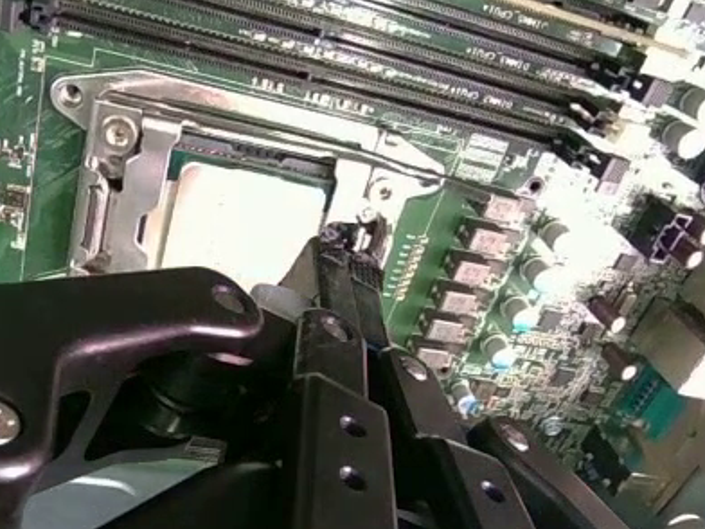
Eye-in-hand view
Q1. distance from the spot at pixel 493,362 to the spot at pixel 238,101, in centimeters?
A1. 11cm

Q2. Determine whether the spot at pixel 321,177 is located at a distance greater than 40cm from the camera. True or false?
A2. False

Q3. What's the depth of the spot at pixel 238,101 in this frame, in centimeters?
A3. 18cm

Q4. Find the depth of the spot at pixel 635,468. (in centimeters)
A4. 25cm

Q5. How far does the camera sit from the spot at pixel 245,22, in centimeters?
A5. 17cm

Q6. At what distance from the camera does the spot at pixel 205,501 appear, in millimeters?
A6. 77mm

